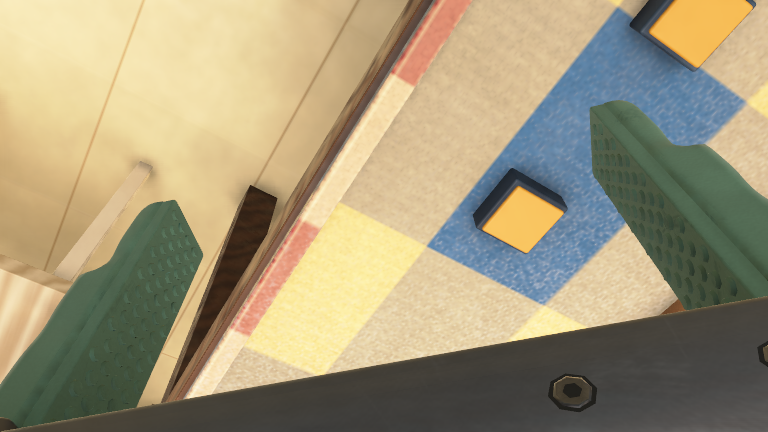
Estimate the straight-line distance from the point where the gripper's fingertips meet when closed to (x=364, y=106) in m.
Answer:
0.26

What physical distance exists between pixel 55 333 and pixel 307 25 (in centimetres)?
107.0

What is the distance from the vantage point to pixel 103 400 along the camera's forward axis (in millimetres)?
108

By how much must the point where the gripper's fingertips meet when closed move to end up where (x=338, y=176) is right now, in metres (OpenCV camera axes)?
(-0.033, -0.021, 0.263)

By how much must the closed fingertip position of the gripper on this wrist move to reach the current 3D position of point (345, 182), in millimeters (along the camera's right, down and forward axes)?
(-28, -17, 266)

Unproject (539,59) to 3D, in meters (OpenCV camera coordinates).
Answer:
(0.103, -0.104, 0.374)

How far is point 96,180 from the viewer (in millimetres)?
1281

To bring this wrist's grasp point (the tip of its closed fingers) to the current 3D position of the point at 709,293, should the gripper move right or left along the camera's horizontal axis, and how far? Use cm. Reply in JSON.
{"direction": "right", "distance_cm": 5.3}

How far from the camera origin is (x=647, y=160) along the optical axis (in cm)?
11.4

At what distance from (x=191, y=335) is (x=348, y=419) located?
35.51 inches

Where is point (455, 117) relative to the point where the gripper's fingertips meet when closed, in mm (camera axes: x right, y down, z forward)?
(51, -61, 243)

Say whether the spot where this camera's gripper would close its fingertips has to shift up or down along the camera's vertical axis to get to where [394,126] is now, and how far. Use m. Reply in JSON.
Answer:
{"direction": "up", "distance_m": 0.055}

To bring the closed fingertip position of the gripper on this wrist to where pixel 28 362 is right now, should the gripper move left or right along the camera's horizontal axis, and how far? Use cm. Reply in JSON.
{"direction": "left", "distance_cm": 6.6}

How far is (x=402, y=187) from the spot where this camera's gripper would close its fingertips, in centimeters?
27.3

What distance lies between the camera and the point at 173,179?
1282 mm

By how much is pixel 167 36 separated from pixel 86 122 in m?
0.28

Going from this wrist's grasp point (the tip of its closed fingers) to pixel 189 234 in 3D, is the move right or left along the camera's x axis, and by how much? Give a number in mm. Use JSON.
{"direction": "left", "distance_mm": 54}

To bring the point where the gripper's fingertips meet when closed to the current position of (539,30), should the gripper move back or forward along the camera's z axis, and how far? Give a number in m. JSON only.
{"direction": "forward", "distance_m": 0.211}

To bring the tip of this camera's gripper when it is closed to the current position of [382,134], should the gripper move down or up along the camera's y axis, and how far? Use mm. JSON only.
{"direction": "up", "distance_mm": 50}

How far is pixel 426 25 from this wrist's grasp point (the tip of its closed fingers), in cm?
23.6
